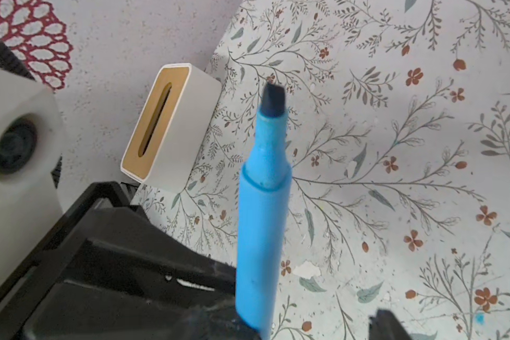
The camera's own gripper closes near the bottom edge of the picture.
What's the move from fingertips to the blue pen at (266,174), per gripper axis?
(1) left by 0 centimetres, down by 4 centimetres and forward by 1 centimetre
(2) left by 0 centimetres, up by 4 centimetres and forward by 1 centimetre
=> 2
